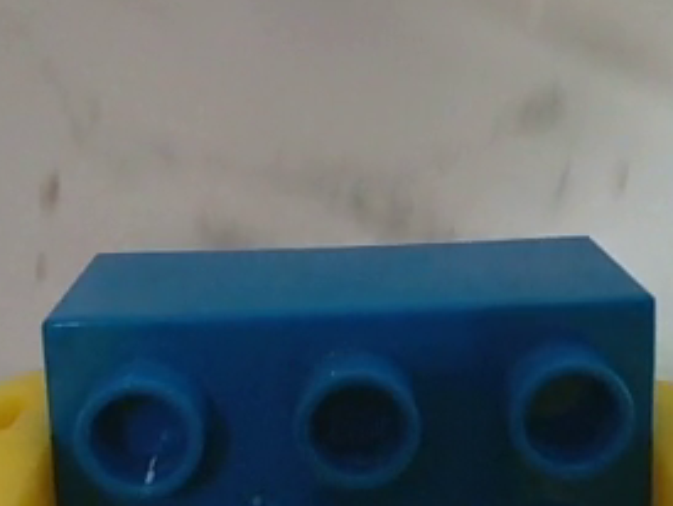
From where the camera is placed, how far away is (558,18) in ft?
0.770

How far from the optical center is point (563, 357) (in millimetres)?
77

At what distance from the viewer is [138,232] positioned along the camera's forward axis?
0.708 ft

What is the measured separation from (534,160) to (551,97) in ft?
0.055

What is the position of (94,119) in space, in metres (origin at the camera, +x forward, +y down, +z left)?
(0.215, -0.030, 0.054)

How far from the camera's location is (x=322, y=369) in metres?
0.079

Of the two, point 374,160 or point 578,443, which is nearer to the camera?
point 578,443

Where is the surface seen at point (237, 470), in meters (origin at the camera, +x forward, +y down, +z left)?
(0.082, 0.018, 0.008)

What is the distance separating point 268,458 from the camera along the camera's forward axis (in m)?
0.082

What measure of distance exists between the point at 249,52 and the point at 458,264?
0.469 ft

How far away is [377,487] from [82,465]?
0.024 meters

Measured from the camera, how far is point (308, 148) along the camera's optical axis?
0.731ft

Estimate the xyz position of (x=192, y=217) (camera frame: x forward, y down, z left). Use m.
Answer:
(0.218, -0.008, 0.032)

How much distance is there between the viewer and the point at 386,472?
79 mm

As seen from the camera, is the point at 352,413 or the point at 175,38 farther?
the point at 175,38

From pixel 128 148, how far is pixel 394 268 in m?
0.139

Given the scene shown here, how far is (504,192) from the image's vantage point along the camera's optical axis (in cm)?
23.1

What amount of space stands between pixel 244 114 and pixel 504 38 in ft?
0.220

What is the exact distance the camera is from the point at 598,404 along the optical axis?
0.080m

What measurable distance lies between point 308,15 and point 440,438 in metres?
0.160
